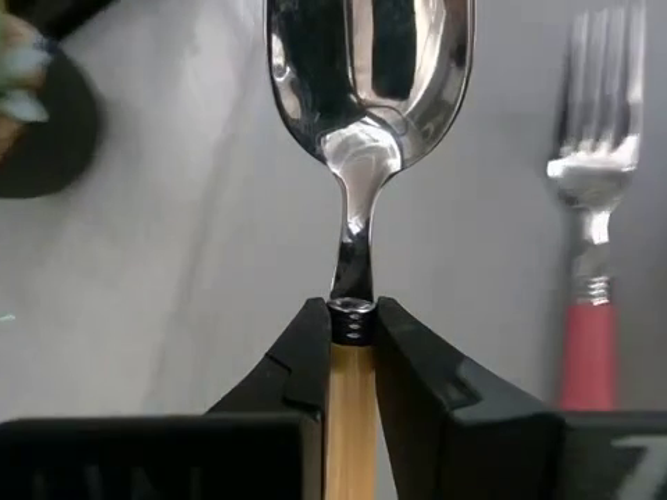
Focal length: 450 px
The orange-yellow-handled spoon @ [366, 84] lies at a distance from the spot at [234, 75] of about 16.7 cm.
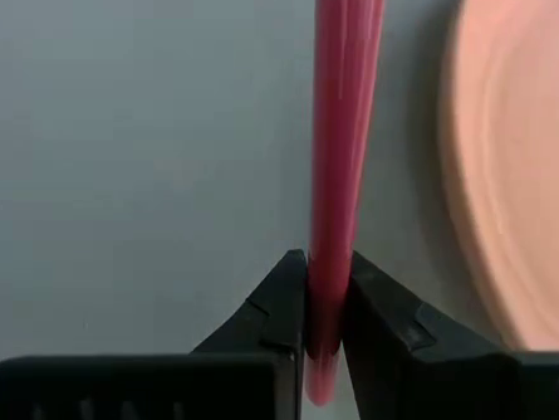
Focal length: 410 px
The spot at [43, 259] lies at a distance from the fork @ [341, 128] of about 10.2 cm.
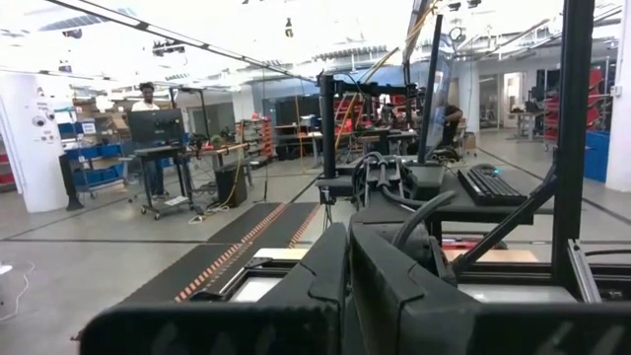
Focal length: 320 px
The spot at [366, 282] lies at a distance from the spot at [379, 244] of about 1.1 cm.
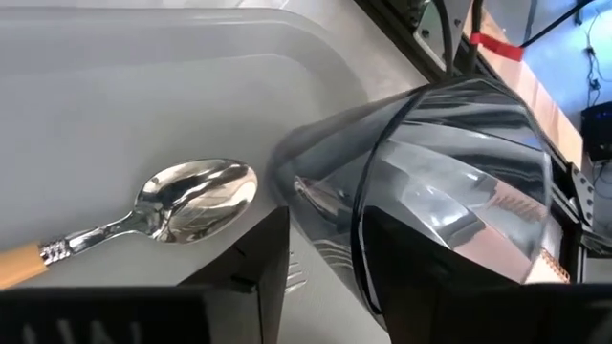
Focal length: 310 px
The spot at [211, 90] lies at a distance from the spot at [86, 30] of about 6.6 cm.
